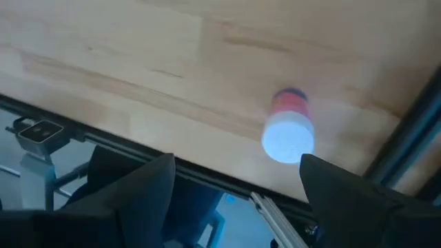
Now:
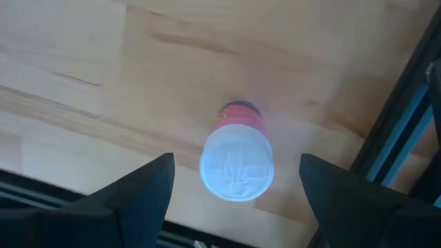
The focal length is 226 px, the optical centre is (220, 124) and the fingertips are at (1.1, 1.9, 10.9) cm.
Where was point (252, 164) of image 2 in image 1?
[298, 140]
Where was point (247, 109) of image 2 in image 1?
[297, 97]
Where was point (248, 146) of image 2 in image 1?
[295, 128]
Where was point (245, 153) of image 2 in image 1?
[293, 132]
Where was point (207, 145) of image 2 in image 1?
[266, 124]
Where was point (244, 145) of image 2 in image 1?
[293, 126]
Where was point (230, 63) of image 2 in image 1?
[285, 59]
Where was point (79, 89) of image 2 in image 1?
[168, 80]
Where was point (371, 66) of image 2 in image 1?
[409, 59]
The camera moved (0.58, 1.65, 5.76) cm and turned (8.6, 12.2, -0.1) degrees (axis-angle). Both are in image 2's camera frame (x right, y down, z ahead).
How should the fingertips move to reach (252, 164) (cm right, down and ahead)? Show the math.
Match in image 1: (298, 140)
Lens distortion: small
Corrected for the turn = (298, 140) rotated by (-8.6, -12.2, 0.1) degrees = (248, 173)
Disparity in y = 173 - 164 = 9 px, too small to triangulate
Estimated depth ≈ 10.4 cm
Right of the camera = (x - centre x) · depth / focal length = (252 - 220) · 10.4 / 226 = 1.5 cm
Down from the camera = (y - centre y) · depth / focal length = (164 - 124) · 10.4 / 226 = 1.8 cm
From the fingertips = (right, down, depth) - fingertips = (1.5, 1.8, 10.4) - (1.1, 1.9, 10.9) = (0.4, -0.1, -0.5) cm
If I closed now, would that point be between the fingertips? yes
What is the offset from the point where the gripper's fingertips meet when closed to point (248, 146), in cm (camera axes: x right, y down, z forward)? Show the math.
Match in image 1: (295, 128)
Lens distortion: small
Corrected for the turn = (295, 128) rotated by (-8.6, -12.2, 0.1) degrees = (245, 162)
Disparity in y = 162 - 146 = 16 px
Pixels from centre = 162 - 124 = 38 px
Depth = (focal length · move down - pixels from centre · move ahead) / disparity = (226 · 1.65 - 38 · 5.76) / 16 = (372.9 - 218.88) / 16 = 154.02 / 16 = 9.6 cm
Right of the camera = (x - centre x) · depth / focal length = (248 - 220) · 9.6 / 226 = 1.2 cm
Down from the camera = (y - centre y) · depth / focal length = (146 - 124) · 9.6 / 226 = 0.9 cm
From the fingertips = (right, down, depth) - fingertips = (1.2, 0.9, 9.6) - (1.1, 1.9, 10.9) = (0.1, -1.0, -1.3) cm
If I closed now, would that point be between the fingertips? maybe
